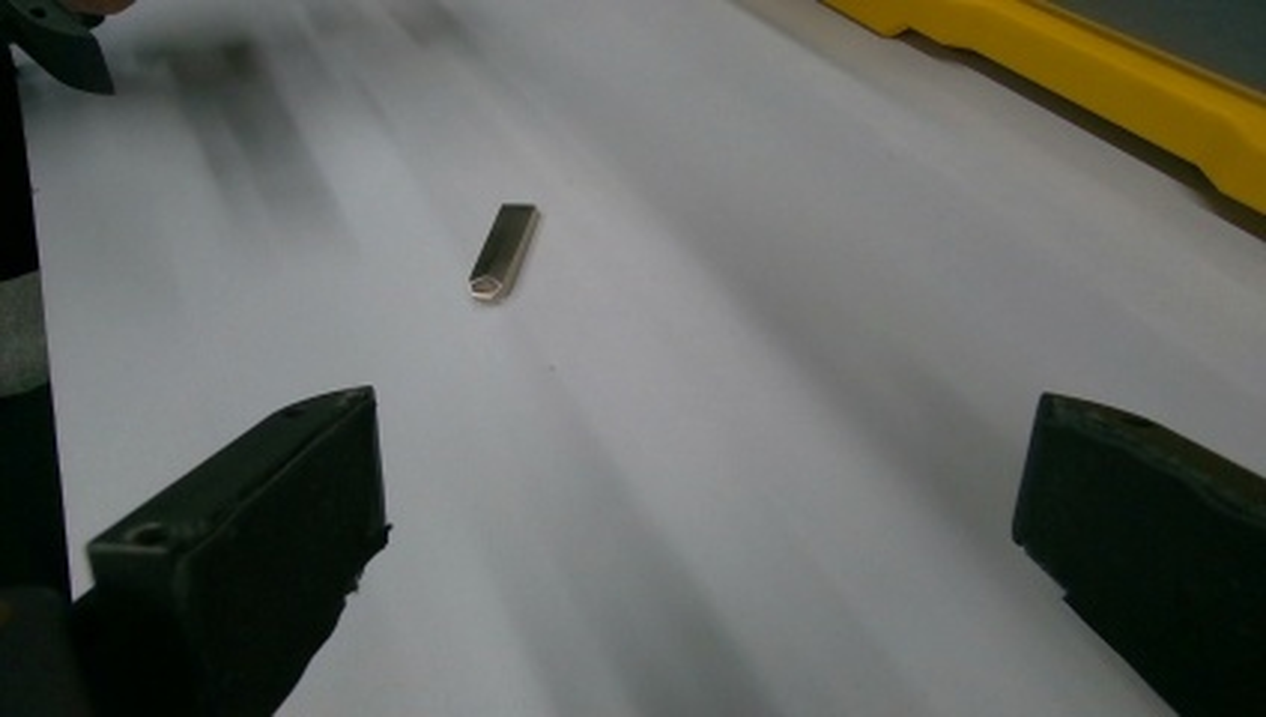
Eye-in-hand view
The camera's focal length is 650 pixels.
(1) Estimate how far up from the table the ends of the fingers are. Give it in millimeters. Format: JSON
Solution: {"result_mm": 49}
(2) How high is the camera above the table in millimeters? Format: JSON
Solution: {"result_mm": 147}
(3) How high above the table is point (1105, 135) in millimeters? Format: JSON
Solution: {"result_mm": 0}
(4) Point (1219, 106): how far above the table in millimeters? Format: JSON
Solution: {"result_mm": 24}
